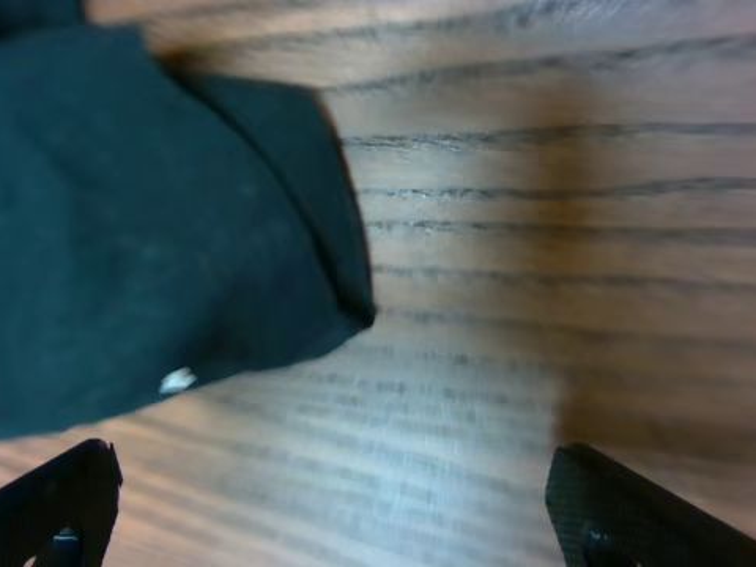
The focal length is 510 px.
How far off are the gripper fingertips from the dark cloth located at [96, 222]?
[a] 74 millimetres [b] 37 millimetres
[a] 74 millimetres
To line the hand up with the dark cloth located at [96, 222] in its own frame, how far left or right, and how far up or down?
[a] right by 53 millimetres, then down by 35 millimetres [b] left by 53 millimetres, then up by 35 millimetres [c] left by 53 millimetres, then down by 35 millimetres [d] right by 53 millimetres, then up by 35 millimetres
[b] left by 53 millimetres, then up by 35 millimetres
